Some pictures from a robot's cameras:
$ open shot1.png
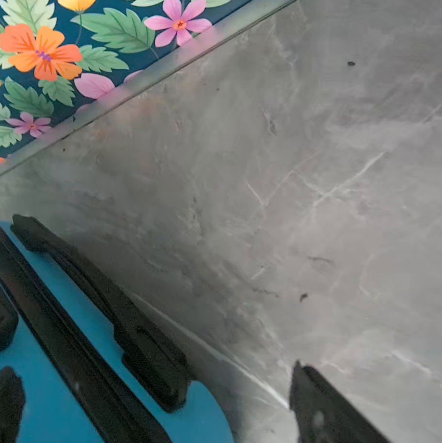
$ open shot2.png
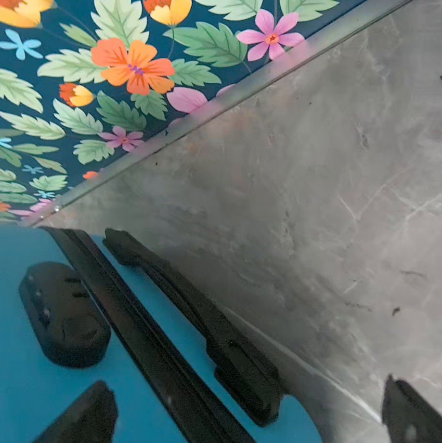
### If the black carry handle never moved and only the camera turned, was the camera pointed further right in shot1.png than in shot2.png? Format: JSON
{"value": "yes"}

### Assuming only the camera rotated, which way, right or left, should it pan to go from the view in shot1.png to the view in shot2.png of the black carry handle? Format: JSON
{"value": "left"}

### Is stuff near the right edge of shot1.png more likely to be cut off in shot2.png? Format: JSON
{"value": "yes"}

